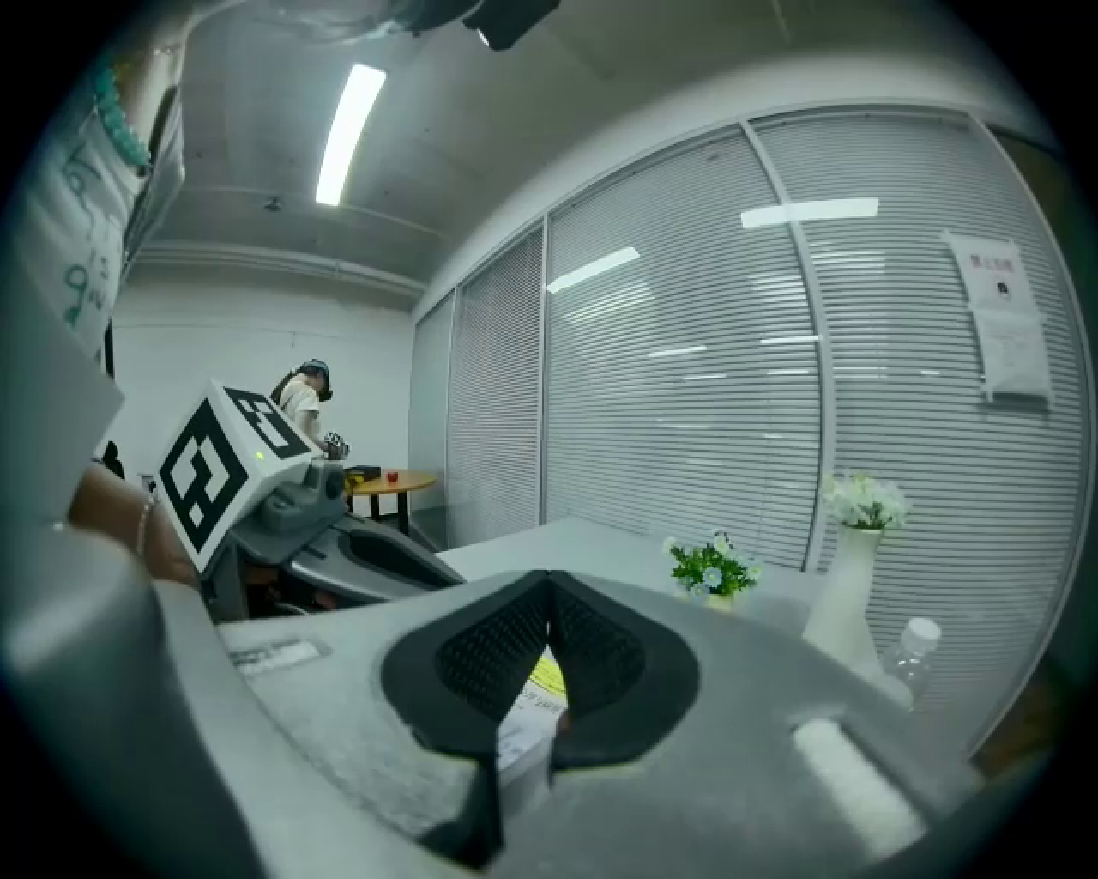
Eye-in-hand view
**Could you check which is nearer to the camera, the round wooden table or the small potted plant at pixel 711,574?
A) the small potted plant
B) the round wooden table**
A

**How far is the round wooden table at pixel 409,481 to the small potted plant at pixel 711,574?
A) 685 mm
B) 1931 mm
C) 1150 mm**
B

